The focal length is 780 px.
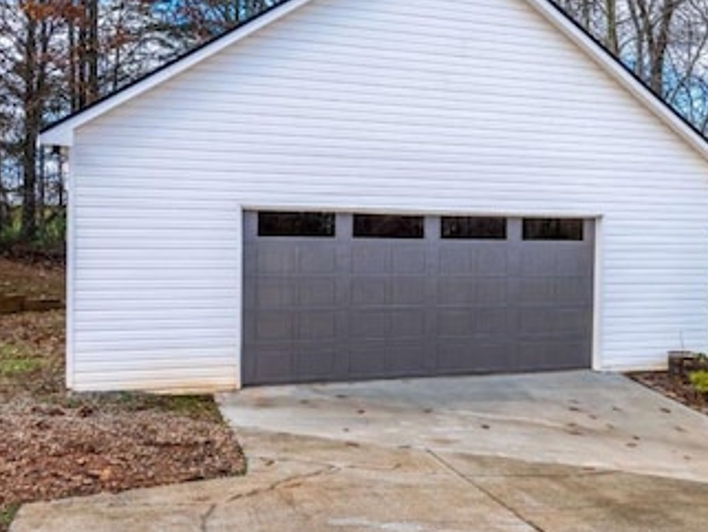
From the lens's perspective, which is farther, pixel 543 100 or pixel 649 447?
pixel 543 100

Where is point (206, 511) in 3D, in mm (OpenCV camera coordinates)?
(-901, 1501, 4968)

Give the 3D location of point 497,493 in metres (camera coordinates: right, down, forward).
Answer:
(1.03, 1.61, 5.58)

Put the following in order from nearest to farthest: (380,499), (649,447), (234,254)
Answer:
(380,499) < (649,447) < (234,254)

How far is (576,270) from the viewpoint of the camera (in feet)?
33.5

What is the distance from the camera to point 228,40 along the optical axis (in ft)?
28.5

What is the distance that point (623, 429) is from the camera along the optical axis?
7.87m

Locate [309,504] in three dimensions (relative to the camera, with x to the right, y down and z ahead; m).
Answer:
(-0.27, 1.53, 5.17)

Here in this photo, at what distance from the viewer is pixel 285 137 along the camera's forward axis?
897 cm

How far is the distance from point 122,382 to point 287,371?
1.82 meters

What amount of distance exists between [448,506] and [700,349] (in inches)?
273

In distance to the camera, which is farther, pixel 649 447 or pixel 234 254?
pixel 234 254

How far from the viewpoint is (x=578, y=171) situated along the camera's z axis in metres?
10.0

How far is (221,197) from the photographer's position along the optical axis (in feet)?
28.9

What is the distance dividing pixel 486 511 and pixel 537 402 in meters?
3.75

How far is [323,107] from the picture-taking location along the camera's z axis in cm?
909

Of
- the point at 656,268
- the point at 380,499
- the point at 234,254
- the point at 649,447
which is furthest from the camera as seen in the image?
the point at 656,268

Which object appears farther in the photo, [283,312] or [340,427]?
[283,312]

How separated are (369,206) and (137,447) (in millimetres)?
4082

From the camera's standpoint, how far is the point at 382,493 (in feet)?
18.0

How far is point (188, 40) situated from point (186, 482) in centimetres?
1492

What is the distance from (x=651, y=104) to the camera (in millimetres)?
10159

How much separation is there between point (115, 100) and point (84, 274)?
6.11 ft
